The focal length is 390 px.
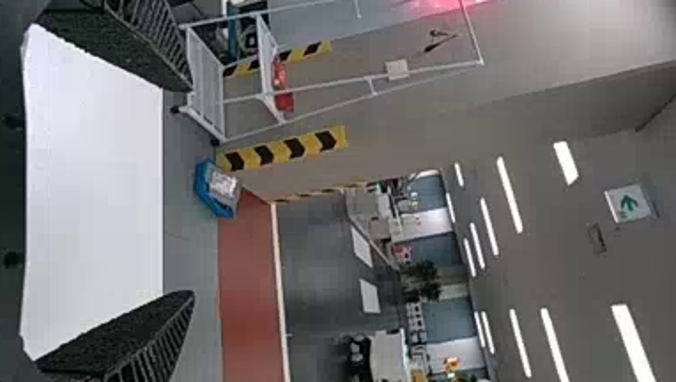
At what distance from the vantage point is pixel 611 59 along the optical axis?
1940 millimetres

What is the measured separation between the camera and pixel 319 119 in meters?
2.250

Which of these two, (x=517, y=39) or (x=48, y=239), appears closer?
(x=48, y=239)

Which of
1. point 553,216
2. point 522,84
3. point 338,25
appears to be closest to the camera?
point 522,84

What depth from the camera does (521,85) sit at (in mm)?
2021

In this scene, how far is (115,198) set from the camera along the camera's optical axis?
1.273ft

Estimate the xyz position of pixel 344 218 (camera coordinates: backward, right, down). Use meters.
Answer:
(-6.401, 0.106, 0.455)

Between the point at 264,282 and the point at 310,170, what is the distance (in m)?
0.858

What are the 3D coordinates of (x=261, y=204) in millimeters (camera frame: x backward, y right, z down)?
(-2932, -582, 100)

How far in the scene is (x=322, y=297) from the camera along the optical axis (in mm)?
4162

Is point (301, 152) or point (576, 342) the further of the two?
point (576, 342)

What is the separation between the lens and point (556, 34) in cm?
204.8

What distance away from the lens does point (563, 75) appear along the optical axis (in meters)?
1.979

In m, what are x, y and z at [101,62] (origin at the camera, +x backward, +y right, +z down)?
(-0.410, -0.250, -0.136)

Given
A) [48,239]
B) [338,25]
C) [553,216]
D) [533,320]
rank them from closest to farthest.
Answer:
[48,239], [338,25], [553,216], [533,320]

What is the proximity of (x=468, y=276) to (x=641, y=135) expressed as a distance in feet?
42.403

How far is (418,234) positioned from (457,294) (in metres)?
2.936

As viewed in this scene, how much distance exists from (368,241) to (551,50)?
721.7 centimetres

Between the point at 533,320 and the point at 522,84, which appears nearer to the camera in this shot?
the point at 522,84

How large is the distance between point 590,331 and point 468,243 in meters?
7.888

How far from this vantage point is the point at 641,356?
314.9 cm

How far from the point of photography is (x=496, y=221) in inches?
303.56

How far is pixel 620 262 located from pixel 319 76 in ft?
9.802
